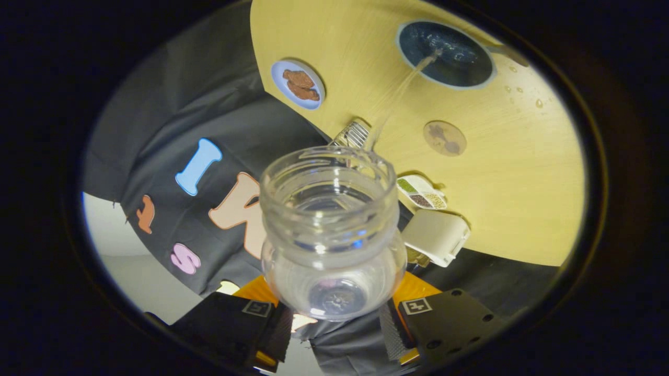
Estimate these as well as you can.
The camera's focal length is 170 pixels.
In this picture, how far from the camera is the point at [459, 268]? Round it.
65 centimetres
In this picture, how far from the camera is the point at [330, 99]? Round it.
36 centimetres
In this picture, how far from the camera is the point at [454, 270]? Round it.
67 centimetres
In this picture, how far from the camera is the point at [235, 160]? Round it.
64 centimetres
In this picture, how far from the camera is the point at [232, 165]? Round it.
64 centimetres
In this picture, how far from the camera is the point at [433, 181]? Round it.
39 centimetres
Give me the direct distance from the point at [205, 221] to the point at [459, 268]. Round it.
131 centimetres
